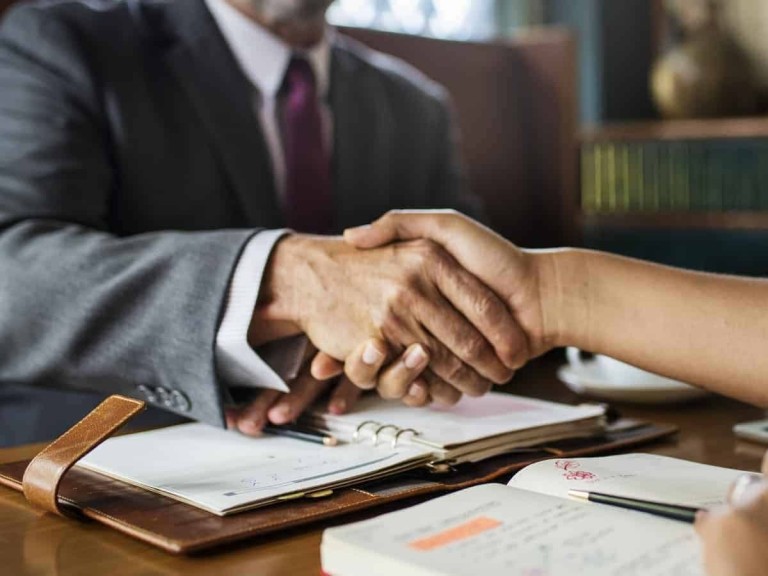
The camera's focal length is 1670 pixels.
What is the distance between the camera and the white saucer at x=625, y=391? Roughly is fine. Tell me briefly.
Answer: Depth: 132 cm.
Depth-wise, which is further back, the white shirt cuff at x=242, y=316 or the open notebook at x=323, y=470? Tell me briefly.
Answer: The white shirt cuff.
Checking: how far is the lined notebook page at x=238, y=463 from my camera right now? Roughly is fine. Answer in a sentence.
Answer: It's 107 cm away.
How far does the spot at pixel x=611, y=341 lie from the point of view of this shot? Roughly is fine. Answer in a sentence.
Answer: Its depth is about 117 cm.
Are the camera and the spot at pixel x=411, y=468 separated by more than 220 cm? Reply YES or NO.
Answer: NO.
